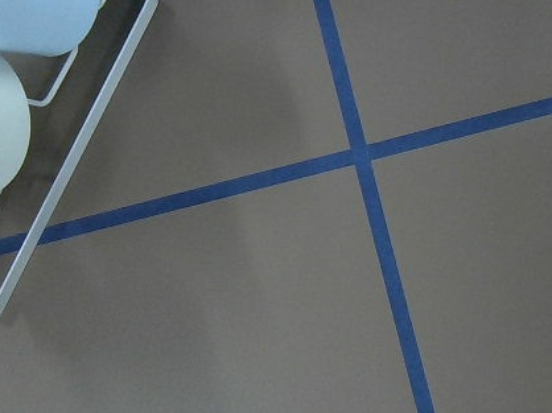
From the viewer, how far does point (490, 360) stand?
360mm

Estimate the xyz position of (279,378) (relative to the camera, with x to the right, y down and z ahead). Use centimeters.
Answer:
(0.2, 10.5, 37.8)

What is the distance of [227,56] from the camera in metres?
0.385

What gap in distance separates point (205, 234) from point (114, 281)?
0.211 ft

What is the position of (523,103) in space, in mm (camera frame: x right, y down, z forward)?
(149, -62, 358)

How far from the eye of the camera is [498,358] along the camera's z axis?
1.178 ft

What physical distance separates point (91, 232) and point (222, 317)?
98mm

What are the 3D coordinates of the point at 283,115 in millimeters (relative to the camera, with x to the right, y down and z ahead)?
(5, -56, 379)

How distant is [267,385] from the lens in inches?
14.93

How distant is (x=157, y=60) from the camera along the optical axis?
391 millimetres

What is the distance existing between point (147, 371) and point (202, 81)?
0.601 feet

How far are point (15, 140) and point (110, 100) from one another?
10.4 centimetres

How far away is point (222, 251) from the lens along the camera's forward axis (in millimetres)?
384

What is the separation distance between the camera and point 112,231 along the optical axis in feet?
1.293

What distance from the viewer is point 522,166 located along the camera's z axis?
1.174 ft

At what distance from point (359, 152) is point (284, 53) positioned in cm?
7.7

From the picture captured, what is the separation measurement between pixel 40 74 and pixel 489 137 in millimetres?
281

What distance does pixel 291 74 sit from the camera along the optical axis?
0.379 meters

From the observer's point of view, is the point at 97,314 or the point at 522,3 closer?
the point at 522,3
